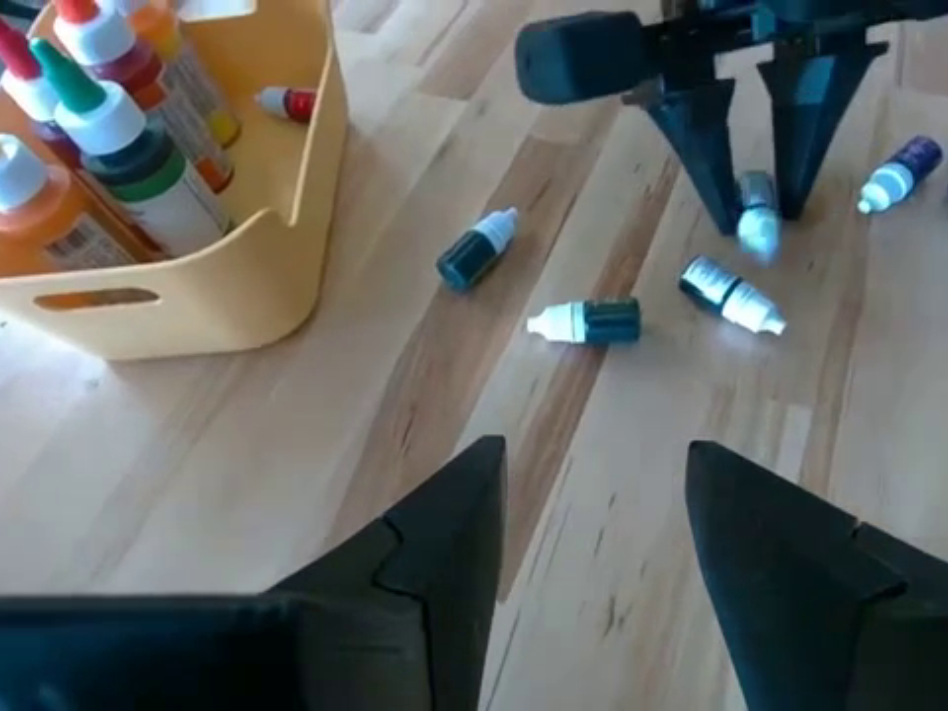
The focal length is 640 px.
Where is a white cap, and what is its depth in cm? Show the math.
Pixel: (103, 129)
Endpoints: (75, 141), (126, 97)
Apparent size = sqrt((126 - 75)^2 + (141 - 97)^2) = 67 px
True size ≈ 2.6 cm
Distance from the camera = focal length * true size / apparent size = 640 * 2.6 / 67 = 24.8 cm
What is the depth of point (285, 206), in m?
0.344
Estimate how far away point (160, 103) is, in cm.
30.5
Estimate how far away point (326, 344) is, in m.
0.302
